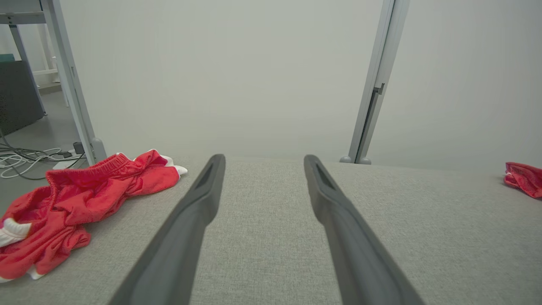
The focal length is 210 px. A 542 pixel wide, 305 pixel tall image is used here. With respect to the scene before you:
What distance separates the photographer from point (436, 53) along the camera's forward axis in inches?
22.93

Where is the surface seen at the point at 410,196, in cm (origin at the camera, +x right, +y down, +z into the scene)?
(23.7, 8.1, 34.1)

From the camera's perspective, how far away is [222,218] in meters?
0.281

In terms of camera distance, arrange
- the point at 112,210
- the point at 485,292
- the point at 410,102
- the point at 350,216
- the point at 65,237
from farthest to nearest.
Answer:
1. the point at 410,102
2. the point at 112,210
3. the point at 65,237
4. the point at 485,292
5. the point at 350,216

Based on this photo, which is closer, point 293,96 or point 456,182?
point 456,182

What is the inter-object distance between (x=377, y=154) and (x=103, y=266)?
0.782m

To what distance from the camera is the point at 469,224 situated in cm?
28.2

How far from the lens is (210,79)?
26.41 inches

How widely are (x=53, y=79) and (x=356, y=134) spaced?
380.4 centimetres

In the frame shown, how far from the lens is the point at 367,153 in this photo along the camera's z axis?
742 millimetres

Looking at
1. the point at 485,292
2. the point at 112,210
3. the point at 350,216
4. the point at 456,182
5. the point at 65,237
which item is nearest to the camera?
the point at 350,216

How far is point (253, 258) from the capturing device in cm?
22.9

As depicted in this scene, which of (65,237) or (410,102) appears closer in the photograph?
(65,237)

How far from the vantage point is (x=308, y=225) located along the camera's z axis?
273mm

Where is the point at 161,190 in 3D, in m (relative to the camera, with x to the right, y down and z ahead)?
(-0.175, 0.069, 0.333)

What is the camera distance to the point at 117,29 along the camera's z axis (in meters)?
0.624

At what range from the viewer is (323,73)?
63.5 cm

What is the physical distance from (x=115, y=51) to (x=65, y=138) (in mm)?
1163

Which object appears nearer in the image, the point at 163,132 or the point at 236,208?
the point at 236,208

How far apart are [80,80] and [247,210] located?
830 millimetres

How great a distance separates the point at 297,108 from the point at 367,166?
12.49 inches

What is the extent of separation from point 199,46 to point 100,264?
0.604m

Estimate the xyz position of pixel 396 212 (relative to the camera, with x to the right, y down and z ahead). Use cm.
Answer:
(18.8, 9.5, 30.1)
